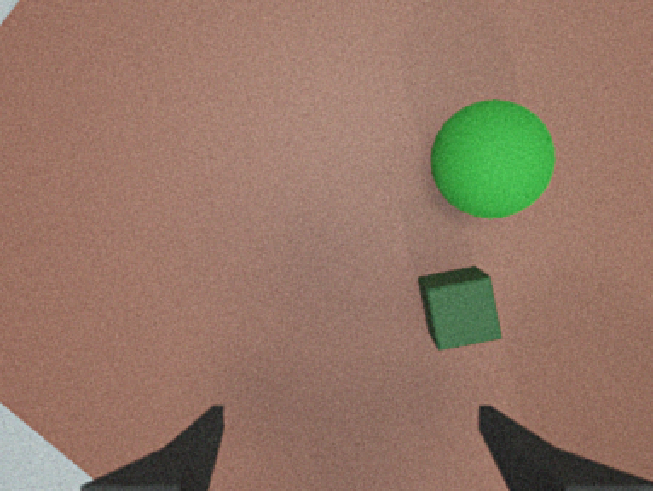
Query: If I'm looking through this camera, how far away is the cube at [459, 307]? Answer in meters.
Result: Roughly 0.207 m
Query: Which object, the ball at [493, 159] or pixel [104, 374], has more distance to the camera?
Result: Pixel [104, 374]
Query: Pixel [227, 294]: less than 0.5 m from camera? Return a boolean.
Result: True
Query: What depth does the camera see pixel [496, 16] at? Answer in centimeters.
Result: Roughly 21.4 cm
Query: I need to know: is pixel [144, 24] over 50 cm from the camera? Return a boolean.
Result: False
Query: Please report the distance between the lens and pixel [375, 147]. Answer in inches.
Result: Roughly 8.7 in
